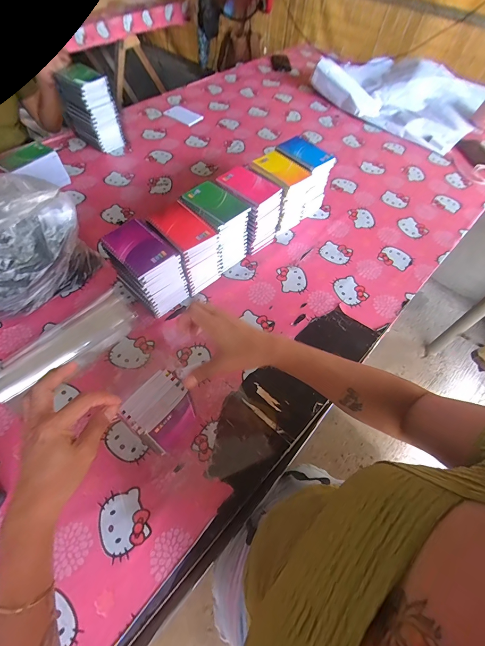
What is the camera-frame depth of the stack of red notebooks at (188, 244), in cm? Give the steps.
Edge pixels: (168, 205), (213, 282)
Real size across the line of sight ≈ 19.5 cm
Size in the image = sqrt((213 - 168)^2 + (282 - 205)^2) = 89 px
Focal length ≈ 300 px
Depth = focal length * real size / size in the image = 300 * 19.5 / 89 = 65.7 cm
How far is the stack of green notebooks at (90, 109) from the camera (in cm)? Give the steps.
Edge pixels: (76, 63), (104, 153)
Real size across the line of sight ≈ 29.0 cm
Size in the image = sqrt((104 - 76)^2 + (153 - 63)^2) = 94 px
Depth = focal length * real size / size in the image = 300 * 29.0 / 94 = 92.6 cm
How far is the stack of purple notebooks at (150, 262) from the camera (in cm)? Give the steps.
Edge pixels: (121, 224), (176, 306)
Real size across the line of sight ≈ 20.3 cm
Size in the image = sqrt((176 - 121)^2 + (306 - 224)^2) = 99 px
Depth = focal length * real size / size in the image = 300 * 20.3 / 99 = 61.5 cm
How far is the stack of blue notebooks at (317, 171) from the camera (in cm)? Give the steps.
Edge pixels: (287, 140), (315, 214)
Real size across the line of sight ≈ 21.2 cm
Size in the image = sqrt((315 - 287)^2 + (214 - 140)^2) = 79 px
Depth = focal length * real size / size in the image = 300 * 21.2 / 79 = 80.5 cm
